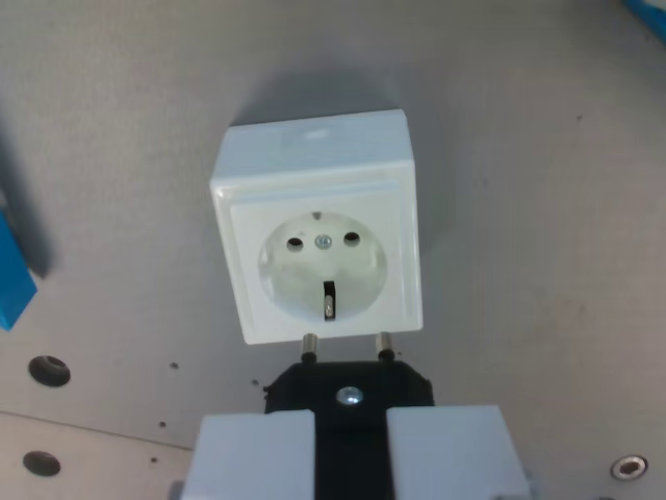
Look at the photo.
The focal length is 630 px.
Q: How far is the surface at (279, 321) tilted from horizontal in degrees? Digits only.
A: 3
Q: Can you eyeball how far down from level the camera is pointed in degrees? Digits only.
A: 61
